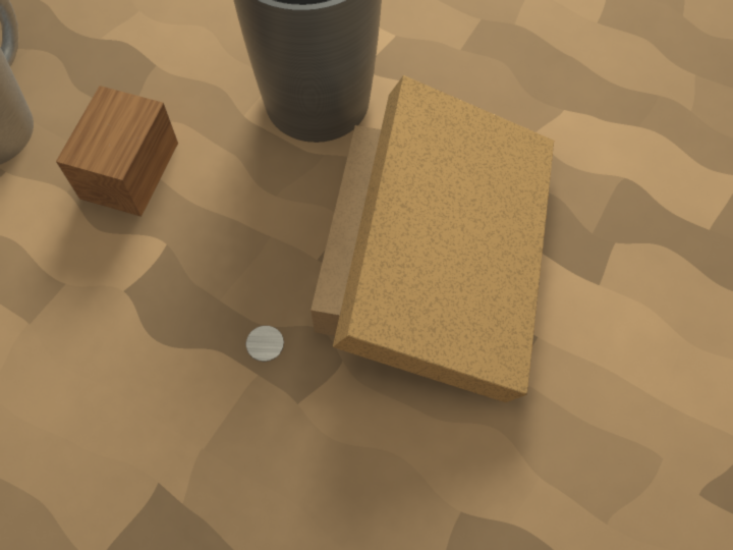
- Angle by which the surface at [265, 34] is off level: 88 degrees
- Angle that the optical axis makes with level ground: 64 degrees
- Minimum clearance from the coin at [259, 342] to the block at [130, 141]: 10.7 centimetres
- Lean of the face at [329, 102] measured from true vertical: 4 degrees
